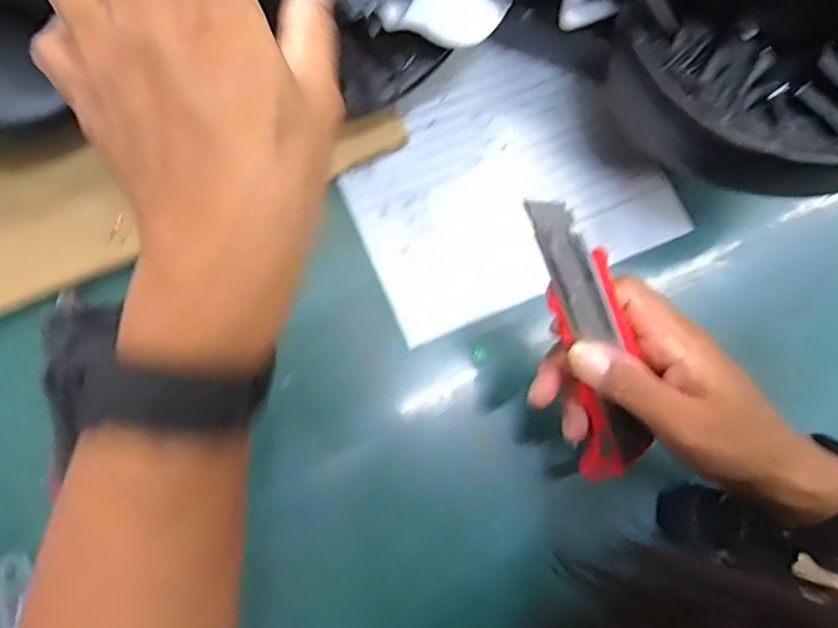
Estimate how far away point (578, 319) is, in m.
0.27
